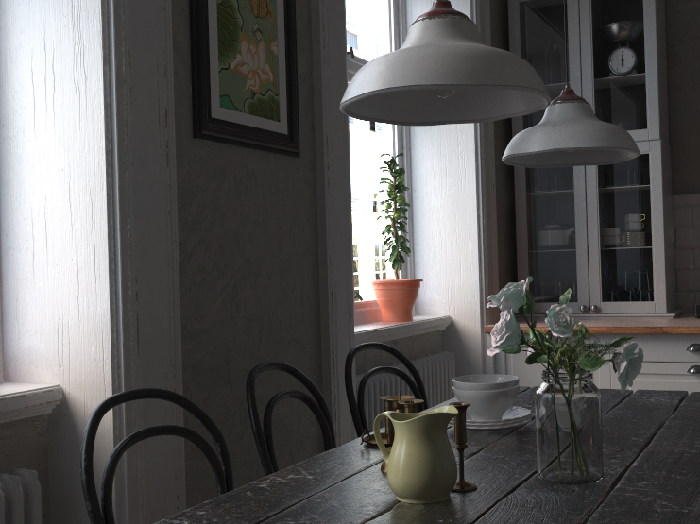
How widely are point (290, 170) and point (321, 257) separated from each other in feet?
1.07

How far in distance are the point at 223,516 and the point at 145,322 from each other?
71cm

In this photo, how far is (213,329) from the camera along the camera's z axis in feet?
7.84

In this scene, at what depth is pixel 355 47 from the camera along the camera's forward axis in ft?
37.7

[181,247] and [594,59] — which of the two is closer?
[181,247]

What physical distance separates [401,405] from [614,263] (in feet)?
9.36

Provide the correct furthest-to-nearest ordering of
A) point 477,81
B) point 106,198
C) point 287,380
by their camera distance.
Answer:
point 287,380 > point 106,198 > point 477,81

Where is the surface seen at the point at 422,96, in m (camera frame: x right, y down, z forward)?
(0.14, -0.33, 1.65)

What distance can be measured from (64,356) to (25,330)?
15 cm

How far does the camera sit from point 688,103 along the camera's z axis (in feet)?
14.8

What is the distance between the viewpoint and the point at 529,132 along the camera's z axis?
2191 millimetres

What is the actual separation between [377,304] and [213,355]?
180cm

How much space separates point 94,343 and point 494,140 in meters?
2.94

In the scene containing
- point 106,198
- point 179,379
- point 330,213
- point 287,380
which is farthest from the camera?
point 330,213

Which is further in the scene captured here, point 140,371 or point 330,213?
point 330,213

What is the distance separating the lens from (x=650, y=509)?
144 centimetres

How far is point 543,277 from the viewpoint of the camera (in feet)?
14.9

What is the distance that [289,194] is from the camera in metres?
2.74

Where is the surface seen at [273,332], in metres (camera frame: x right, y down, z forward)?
(-0.24, 0.22, 2.64)

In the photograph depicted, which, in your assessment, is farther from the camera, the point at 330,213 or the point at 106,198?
the point at 330,213

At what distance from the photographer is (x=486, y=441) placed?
6.78 ft

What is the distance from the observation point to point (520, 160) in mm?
2416

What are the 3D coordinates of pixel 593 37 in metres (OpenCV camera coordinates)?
(1.30, -1.21, 4.38)
